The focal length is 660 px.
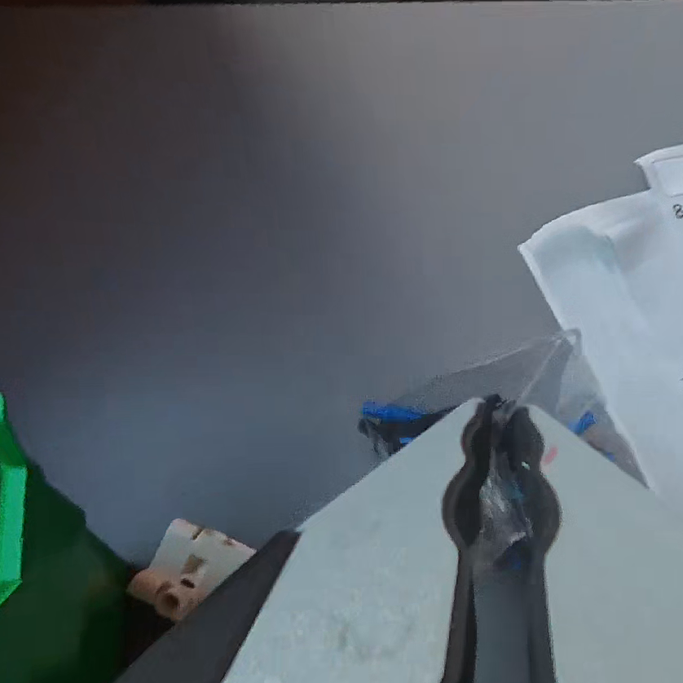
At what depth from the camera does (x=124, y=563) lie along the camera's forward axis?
0.663 ft

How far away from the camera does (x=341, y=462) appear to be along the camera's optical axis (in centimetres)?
22.0

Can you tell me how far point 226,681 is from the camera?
73mm

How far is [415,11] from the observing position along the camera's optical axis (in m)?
0.309

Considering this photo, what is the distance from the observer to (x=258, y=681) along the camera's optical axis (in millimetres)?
72

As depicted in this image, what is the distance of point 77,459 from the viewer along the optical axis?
8.79 inches

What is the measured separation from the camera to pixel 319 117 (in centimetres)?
28.3

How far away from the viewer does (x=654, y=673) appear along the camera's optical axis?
6.2cm

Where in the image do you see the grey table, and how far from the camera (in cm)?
(231,239), 25.9 cm

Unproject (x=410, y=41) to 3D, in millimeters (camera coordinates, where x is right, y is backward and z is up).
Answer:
(35, -302, 118)

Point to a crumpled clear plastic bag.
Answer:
(507, 506)
